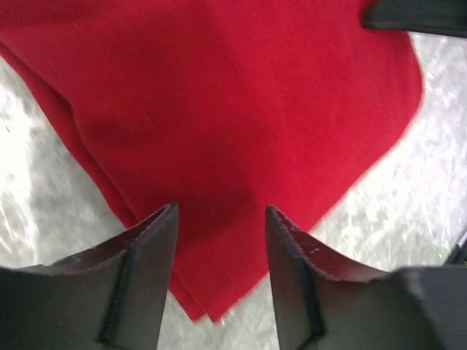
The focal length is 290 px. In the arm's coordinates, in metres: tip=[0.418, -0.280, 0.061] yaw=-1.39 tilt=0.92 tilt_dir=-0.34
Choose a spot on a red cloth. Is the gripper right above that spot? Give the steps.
Red cloth: at (228, 109)
Spot straight below the gripper: (195, 200)
Error right in the picture ≈ 0.019 m
Error up in the picture ≈ 0.055 m
Picture right, in the arm's axes = (cos(yaw), sin(yaw)) = (cos(-1.39), sin(-1.39)) = (0.180, -0.984)
Picture up, in the arm's axes = (-sin(yaw), cos(yaw)) = (0.984, 0.180)
Move = error right * picture right + error up * picture up = 0.019 * (0.180, -0.984) + 0.055 * (0.984, 0.180) = (0.058, -0.009) m
New position = tip + move = (0.418, -0.280) + (0.058, -0.009) = (0.476, -0.289) m
Distance to move = sqrt(0.058^2 + (-0.009)^2) = 0.059 m
Lined up (within 0.02 m)? 0.059 >= 0.02, so no
